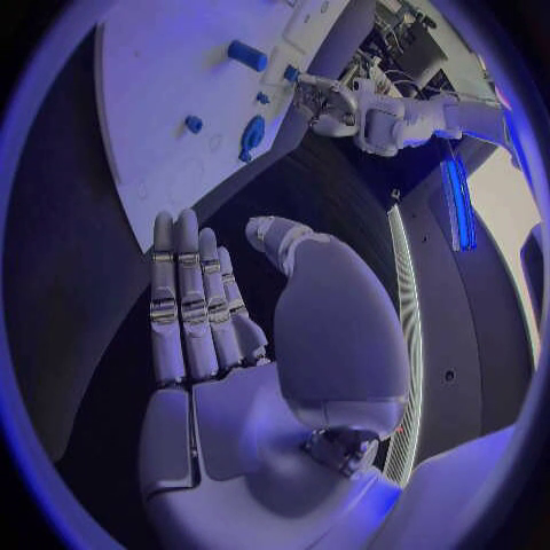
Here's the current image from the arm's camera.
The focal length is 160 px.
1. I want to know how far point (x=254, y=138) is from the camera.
Around 24.8 centimeters
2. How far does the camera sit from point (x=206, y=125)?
Around 14.5 centimeters
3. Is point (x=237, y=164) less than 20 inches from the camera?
Yes
